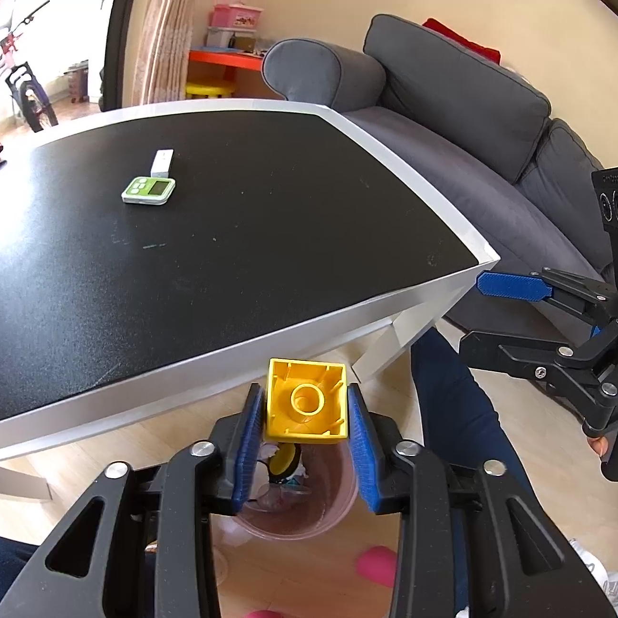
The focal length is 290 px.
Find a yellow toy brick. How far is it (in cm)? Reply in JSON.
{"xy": [307, 402], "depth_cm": 11.3}
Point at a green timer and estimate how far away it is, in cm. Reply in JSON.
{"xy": [148, 190], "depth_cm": 22.8}
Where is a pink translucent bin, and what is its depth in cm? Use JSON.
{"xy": [330, 514], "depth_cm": 36.6}
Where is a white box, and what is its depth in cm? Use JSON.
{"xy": [162, 163], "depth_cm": 25.5}
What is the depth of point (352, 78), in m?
0.573
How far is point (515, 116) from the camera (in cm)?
66.8
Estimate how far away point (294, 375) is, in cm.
11.6
